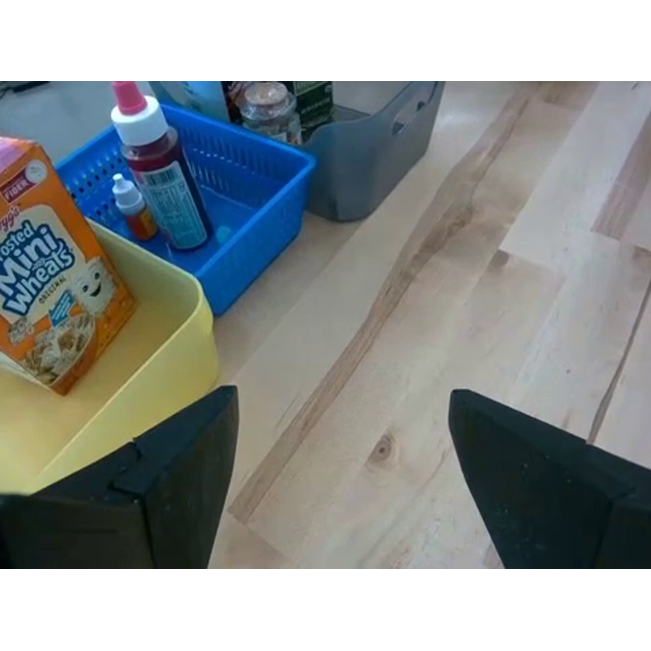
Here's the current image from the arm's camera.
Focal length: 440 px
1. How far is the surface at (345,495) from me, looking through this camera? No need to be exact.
approximately 0.21 m
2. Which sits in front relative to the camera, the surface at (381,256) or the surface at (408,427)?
the surface at (408,427)
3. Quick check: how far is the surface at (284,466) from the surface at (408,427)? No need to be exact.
approximately 0.07 m
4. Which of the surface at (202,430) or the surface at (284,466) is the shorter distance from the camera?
the surface at (202,430)
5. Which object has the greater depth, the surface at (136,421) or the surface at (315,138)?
the surface at (315,138)
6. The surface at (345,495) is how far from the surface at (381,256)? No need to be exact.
approximately 0.15 m
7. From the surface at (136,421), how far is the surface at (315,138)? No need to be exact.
approximately 0.18 m
